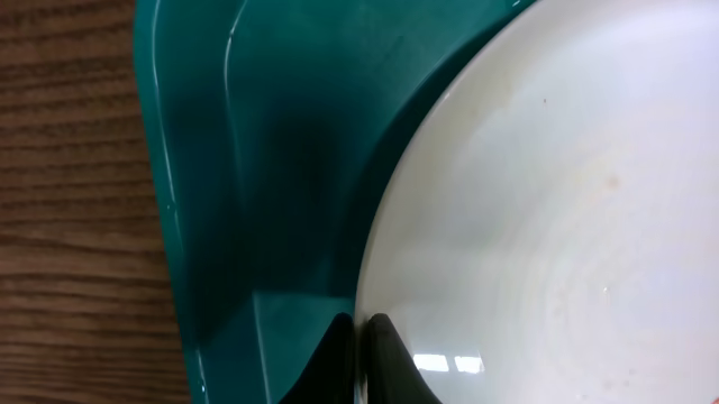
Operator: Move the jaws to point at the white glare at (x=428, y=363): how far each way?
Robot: 2.0 cm to the right, then 1.2 cm down
